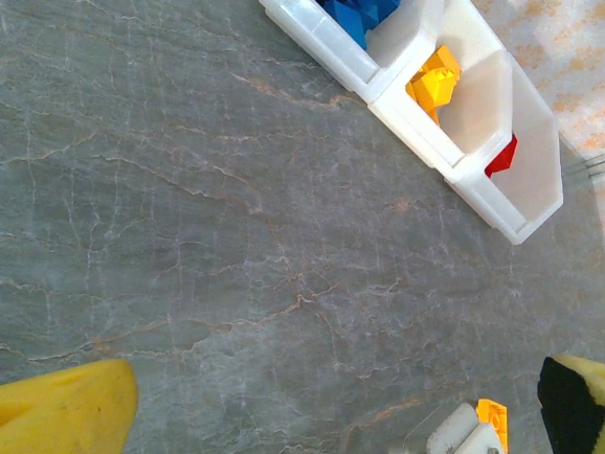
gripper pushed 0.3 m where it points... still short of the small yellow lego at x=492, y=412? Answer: No
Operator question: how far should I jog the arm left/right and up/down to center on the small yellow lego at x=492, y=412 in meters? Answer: Right 0.14 m, then down 0.24 m
